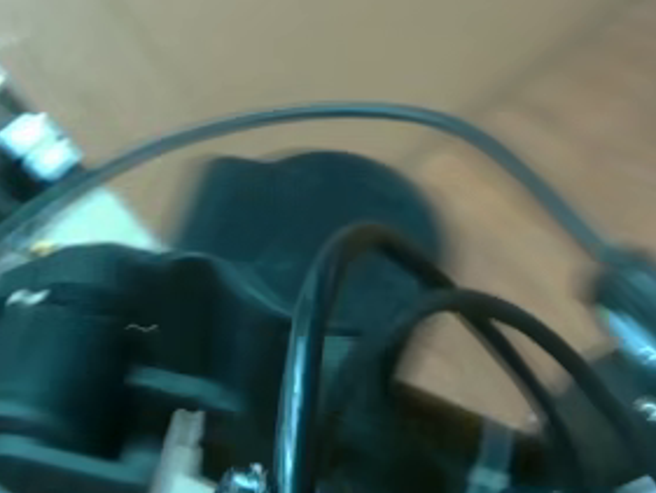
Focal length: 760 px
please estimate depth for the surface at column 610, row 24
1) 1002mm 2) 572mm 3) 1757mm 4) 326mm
1)
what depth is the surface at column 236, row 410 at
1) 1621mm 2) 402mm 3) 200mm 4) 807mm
3)
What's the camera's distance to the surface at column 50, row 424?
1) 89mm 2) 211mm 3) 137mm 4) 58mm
2)
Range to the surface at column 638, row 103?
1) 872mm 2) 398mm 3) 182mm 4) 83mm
1)
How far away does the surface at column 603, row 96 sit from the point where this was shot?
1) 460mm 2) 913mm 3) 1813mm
2)
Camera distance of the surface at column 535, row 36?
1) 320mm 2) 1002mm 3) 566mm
2)
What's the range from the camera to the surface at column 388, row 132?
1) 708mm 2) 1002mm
2)
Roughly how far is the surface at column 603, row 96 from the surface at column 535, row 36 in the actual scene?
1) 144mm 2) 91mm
1)
